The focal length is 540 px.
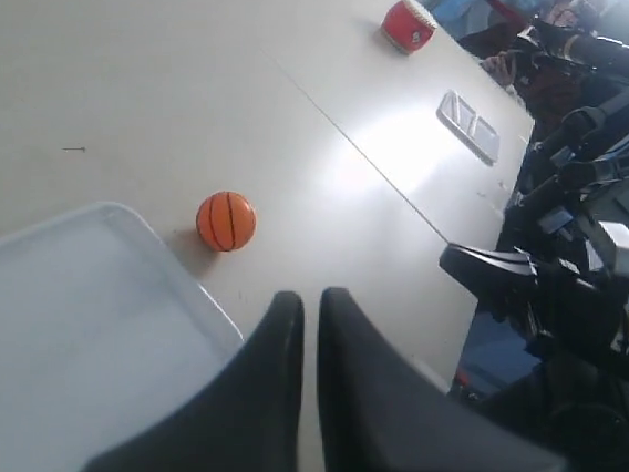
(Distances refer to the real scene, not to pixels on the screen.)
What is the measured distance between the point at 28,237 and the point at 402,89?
0.952m

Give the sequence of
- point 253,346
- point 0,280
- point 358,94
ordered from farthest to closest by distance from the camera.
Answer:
point 358,94, point 0,280, point 253,346

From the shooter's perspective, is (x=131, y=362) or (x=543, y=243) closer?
(x=131, y=362)

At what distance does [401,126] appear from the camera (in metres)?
1.065

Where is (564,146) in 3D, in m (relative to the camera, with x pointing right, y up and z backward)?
(0.663, 0.237, -1.452)

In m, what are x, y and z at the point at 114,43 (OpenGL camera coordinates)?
(-0.242, 0.233, -0.654)

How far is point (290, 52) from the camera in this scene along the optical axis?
96.0cm

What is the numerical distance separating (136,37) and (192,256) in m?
0.343

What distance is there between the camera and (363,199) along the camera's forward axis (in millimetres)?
793

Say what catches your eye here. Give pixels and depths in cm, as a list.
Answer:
- small grey tray [468,125]: 134.2 cm
- orange ball [226,219]: 51.5 cm

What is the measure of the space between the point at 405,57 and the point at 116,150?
1.018 m

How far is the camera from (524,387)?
549 mm

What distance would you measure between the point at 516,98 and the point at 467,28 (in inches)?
29.22

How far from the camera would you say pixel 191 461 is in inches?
2.23

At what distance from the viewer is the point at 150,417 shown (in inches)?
16.01

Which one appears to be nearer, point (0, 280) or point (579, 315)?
point (0, 280)

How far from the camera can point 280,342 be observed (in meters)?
0.091

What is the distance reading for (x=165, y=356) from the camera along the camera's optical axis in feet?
1.455
